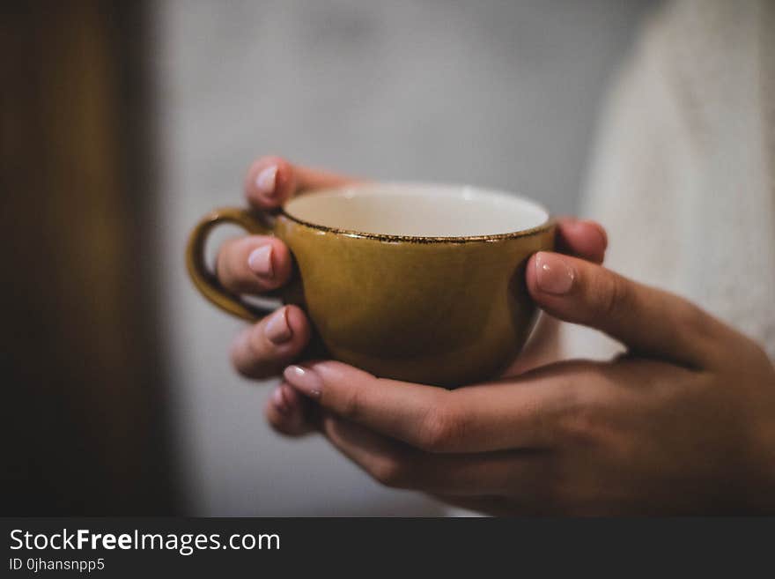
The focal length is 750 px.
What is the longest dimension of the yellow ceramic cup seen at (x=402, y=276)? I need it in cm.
approx. 11.3cm
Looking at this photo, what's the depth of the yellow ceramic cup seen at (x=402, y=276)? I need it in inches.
approx. 9.3in
